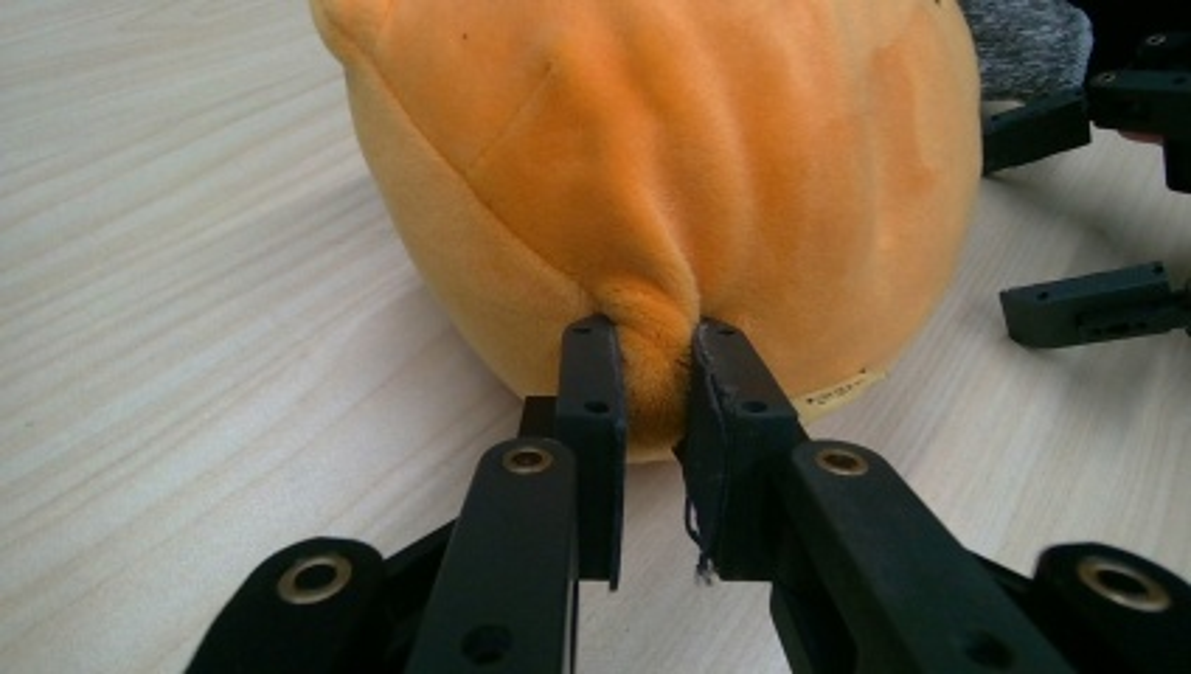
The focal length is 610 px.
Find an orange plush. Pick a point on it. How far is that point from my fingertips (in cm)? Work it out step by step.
Where the fingertips would meet: at (647, 377), depth ≈ 11.4 cm
Orange plush: at (658, 161), depth ≈ 8.9 cm
Forward = object depth - fingertip depth = 8.9 - 11.4 = -2.5 cm
Right of the fingertips ≈ 0.0 cm
Down from the fingertips ≈ -3.3 cm
Straight-line distance = √(forward² + right² + down²) = √((-2.5)² + 0.0² + (-3.3)²) = 4.1 cm
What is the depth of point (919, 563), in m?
0.06
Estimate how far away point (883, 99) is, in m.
0.11
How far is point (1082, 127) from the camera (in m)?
0.23
